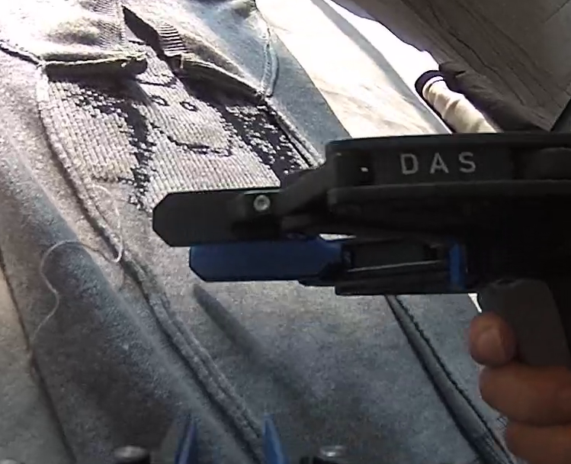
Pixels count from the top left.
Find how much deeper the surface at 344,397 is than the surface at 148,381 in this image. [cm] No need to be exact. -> approx. 7 cm
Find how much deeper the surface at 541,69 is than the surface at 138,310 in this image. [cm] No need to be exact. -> approx. 81 cm
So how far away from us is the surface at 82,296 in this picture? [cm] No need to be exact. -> approx. 18 cm
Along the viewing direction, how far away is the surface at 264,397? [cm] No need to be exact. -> approx. 21 cm
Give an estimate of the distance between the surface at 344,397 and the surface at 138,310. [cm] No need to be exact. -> approx. 10 cm
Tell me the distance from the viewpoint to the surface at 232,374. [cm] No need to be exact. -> approx. 21 cm
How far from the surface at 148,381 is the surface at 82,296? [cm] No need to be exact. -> approx. 4 cm
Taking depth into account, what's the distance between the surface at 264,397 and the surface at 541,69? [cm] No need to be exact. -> approx. 102 cm
